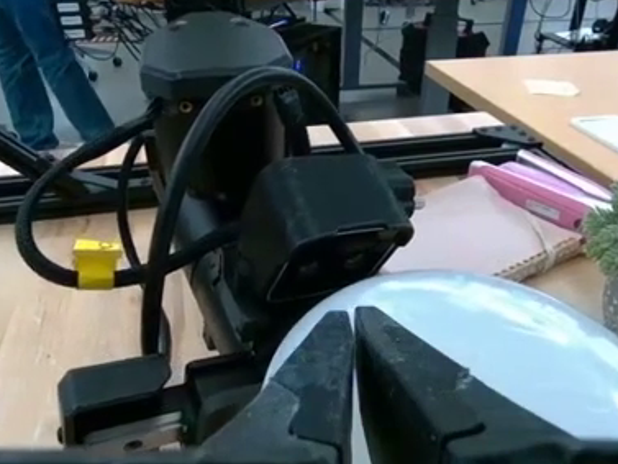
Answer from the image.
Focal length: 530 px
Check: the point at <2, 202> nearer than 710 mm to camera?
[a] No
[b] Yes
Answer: b
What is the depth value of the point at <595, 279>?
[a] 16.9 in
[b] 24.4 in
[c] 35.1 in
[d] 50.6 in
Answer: a
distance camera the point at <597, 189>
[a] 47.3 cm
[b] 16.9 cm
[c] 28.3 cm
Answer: a
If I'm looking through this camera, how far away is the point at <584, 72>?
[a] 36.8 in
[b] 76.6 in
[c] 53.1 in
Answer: a
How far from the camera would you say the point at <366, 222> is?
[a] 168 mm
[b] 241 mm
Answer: a
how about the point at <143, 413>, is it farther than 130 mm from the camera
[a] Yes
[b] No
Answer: a
